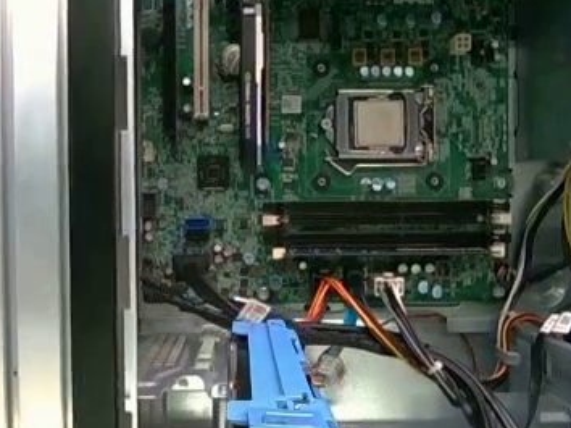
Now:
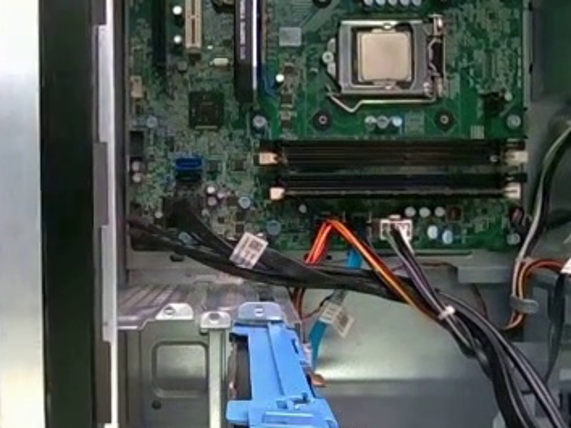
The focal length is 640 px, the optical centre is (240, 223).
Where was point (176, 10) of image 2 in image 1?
[185, 81]
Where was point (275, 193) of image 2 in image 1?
[277, 252]
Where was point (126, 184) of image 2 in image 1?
[139, 243]
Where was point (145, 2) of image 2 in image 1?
[157, 72]
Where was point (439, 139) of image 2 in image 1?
[430, 200]
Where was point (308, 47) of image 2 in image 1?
[308, 114]
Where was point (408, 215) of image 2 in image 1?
[401, 272]
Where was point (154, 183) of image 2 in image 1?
[164, 240]
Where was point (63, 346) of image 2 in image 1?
[90, 417]
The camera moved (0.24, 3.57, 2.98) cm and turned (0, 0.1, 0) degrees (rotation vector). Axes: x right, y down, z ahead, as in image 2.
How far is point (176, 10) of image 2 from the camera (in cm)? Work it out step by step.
In image 1: (185, 81)
Lens distortion: small
With the camera's turn undone = (185, 81) rotated by (0, -0.1, 0) degrees = (184, 81)
Shift in y = 81 - 10 = 71 px
Pixels from centre = 81 - 223 = -142 px
Depth = (focal length * move down - pixels from centre * move ahead) / shift = (640 * 3.57 - (-142) * 2.98) / 71 = (2284.8 - (-423.16)) / 71 = 2707.96 / 71 = 38.1 cm
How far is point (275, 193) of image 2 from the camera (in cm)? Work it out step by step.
In image 1: (277, 252)
Lens distortion: small
With the camera's turn undone = (277, 252) rotated by (0, -0.1, 0) degrees = (276, 252)
Shift in y = 252 - 193 = 59 px
Pixels from centre = 252 - 223 = 29 px
Depth = (focal length * move down - pixels from centre * move ahead) / shift = (640 * 3.57 - 29 * 2.98) / 59 = (2284.8 - 86.42) / 59 = 2198.38 / 59 = 37.3 cm
